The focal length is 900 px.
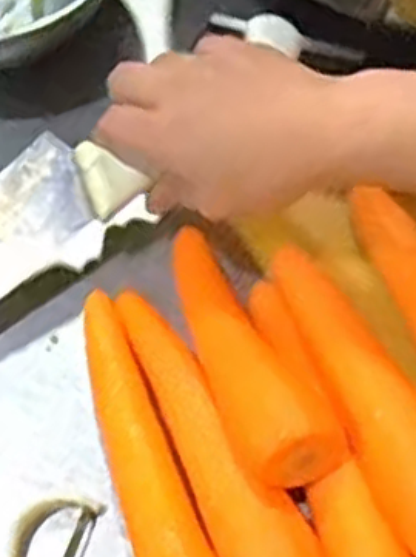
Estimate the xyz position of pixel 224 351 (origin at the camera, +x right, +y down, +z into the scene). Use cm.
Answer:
(0.8, 3.6, 45.1)

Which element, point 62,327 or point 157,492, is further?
point 62,327

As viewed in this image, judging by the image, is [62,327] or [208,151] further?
[62,327]

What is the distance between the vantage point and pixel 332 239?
0.502 meters

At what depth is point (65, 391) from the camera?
48.9 cm

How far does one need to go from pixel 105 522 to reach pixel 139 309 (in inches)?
4.64

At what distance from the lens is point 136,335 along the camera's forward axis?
48.8 centimetres

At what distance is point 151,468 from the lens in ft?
1.459

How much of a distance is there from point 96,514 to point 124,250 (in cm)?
15.3

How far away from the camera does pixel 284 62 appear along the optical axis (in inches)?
17.47

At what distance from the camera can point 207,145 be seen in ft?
1.387

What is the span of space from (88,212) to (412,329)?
17.9cm

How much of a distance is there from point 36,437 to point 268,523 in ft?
0.450

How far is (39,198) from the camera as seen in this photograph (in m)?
0.489

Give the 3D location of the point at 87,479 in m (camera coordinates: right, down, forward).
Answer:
(-0.064, 0.106, 0.467)

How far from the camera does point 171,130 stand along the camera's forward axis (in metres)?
0.428

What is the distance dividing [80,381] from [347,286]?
0.151m

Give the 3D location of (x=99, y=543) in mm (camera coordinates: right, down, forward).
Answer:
(-55, 135, 449)

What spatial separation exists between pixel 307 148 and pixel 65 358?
0.179m

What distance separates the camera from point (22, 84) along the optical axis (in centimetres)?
57.7
